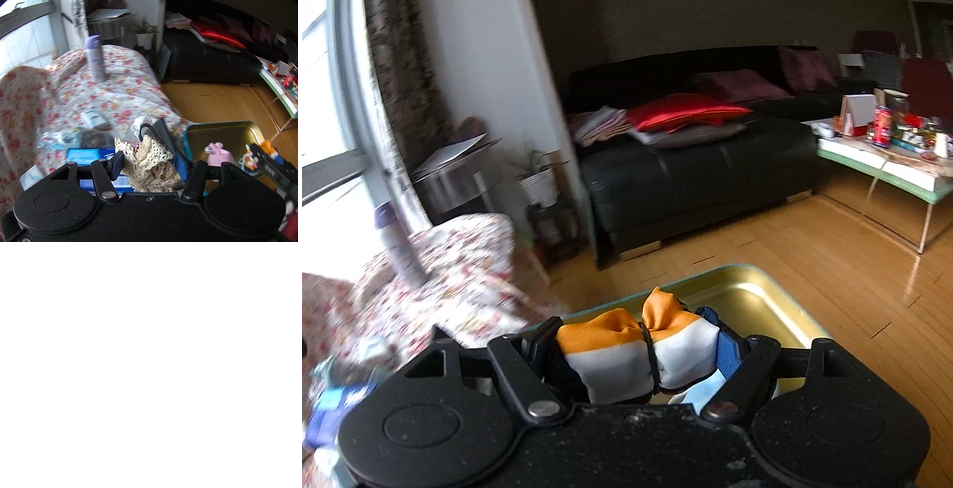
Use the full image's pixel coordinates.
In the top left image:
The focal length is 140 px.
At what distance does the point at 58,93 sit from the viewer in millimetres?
462

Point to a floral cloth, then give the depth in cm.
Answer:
(121,89), 46.7 cm

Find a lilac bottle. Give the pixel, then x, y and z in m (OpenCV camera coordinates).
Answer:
(95, 57), at (-0.185, -0.217, 0.419)

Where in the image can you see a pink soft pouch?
(219, 154)

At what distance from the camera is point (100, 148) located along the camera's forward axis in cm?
28.5

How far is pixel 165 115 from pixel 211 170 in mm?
327

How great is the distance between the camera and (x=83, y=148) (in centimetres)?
26.7

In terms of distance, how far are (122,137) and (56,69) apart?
0.480 m

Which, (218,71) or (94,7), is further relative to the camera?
(218,71)

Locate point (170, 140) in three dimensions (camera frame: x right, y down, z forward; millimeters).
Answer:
(45, 40, 283)

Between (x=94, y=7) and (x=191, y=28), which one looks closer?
(x=94, y=7)

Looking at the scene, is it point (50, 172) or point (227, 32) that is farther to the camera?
point (227, 32)

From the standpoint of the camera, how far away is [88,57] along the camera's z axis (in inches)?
16.50

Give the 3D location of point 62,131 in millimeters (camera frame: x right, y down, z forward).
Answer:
(-257, 29, 355)

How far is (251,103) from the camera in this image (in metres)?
1.024

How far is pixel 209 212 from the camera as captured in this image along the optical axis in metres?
0.044

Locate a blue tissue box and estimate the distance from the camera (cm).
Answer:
(89, 156), 25.2 cm

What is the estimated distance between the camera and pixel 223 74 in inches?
40.51

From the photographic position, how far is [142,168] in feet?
0.385

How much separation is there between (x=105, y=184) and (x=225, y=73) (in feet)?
4.115

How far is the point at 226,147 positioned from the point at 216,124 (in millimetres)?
75
